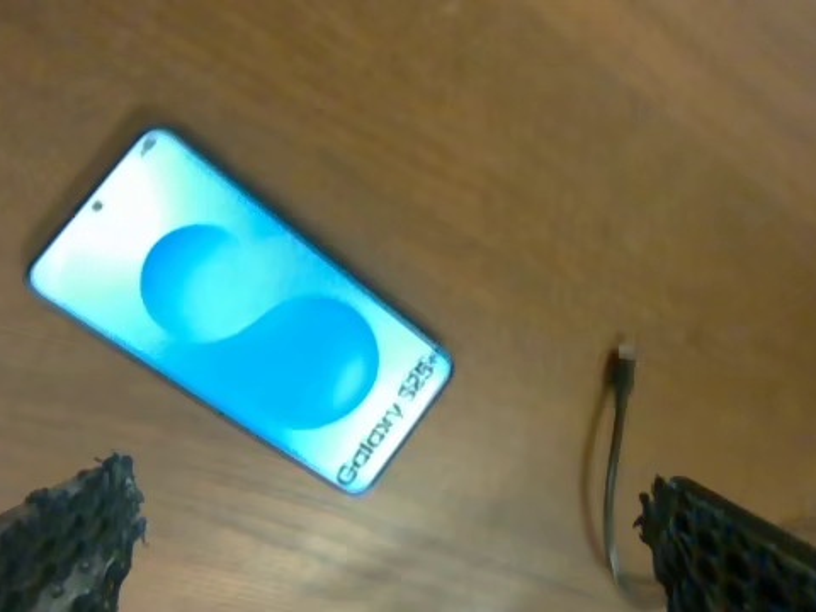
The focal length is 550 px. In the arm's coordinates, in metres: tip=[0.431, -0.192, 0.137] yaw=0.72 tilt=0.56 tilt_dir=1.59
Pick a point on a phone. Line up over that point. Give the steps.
Phone: pixel (172, 266)
Spot straight below the gripper: (270, 376)
Gap right in the picture ≈ -0.037 m
Gap up in the picture ≈ 0.044 m
Picture right, in the arm's axes = (cos(yaw), sin(yaw)) = (cos(0.72), sin(0.72)) = (0.752, 0.659)
Picture up, in the arm's axes = (-sin(yaw), cos(yaw)) = (-0.659, 0.752)
Move = gap right · picture right + gap up · picture up = -0.037 · (0.752, 0.659) + 0.044 · (-0.659, 0.752) = (-0.057, 0.009) m
Target = tip + move = (0.431, -0.192) + (-0.057, 0.009) = (0.374, -0.183) m
Length of the move = √((-0.057)² + 0.009²) = 0.058 m
Already lined up (within 0.02 m)? 0.058 ≥ 0.02, so no
